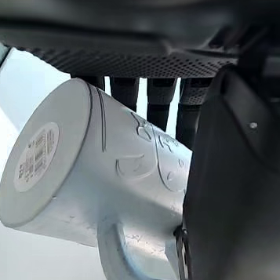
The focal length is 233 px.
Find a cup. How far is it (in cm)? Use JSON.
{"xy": [85, 173], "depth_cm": 7.4}
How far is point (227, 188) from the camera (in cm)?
5.5
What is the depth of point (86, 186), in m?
0.075
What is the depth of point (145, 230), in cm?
8.8
